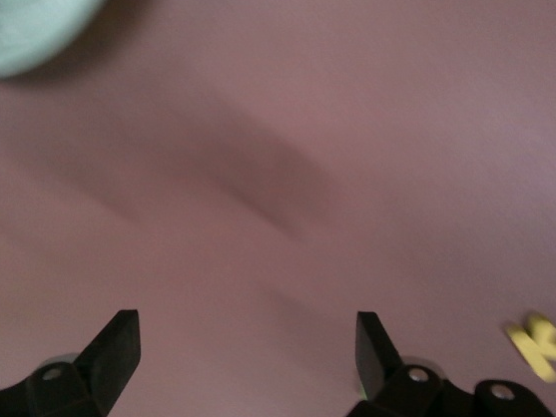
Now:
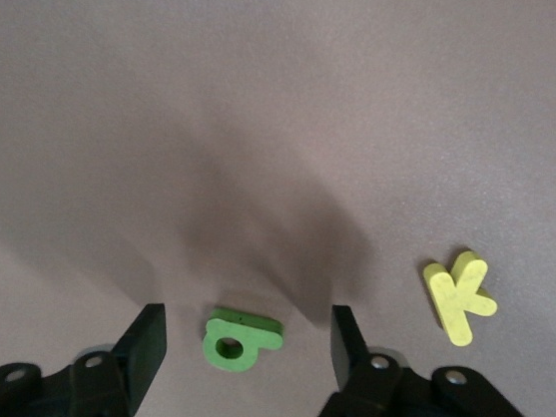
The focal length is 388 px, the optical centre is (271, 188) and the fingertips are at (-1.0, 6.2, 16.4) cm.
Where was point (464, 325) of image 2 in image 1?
[549, 369]
